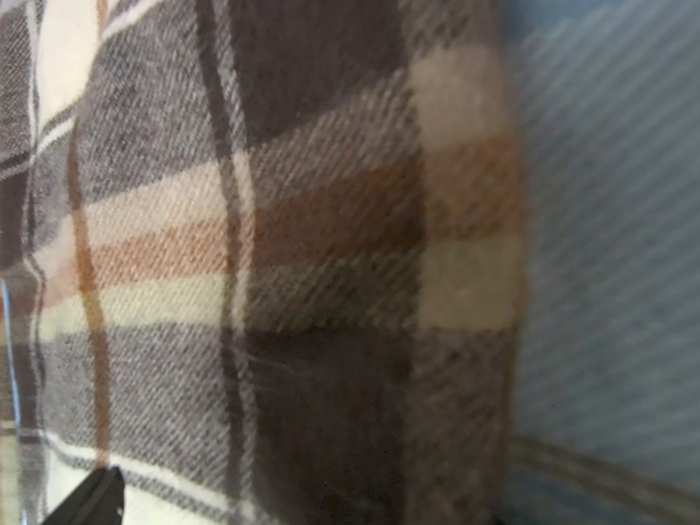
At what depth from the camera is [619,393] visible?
0.255ft

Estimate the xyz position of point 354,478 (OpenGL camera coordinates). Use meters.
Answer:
(0.000, -0.037, -0.080)

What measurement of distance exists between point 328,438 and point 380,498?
1.3cm

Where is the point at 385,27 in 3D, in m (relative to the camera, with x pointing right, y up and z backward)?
(0.005, 0.036, -0.069)

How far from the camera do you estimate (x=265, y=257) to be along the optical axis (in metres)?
0.09

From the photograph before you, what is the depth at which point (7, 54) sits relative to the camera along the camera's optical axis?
184 millimetres

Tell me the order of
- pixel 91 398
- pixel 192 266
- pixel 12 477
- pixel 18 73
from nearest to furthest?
pixel 192 266, pixel 91 398, pixel 18 73, pixel 12 477

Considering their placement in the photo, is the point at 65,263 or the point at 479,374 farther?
the point at 65,263

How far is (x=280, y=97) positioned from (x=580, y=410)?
0.08m

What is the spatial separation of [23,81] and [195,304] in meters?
0.17

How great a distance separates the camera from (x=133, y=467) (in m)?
0.13

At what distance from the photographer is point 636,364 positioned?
0.250 ft

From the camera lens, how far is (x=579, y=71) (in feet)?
0.25

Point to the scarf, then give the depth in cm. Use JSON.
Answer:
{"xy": [265, 268], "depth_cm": 9.0}

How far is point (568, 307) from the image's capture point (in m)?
0.08

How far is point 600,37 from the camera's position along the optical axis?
0.245 ft

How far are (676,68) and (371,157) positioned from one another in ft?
0.15

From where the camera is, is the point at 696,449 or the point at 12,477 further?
the point at 12,477
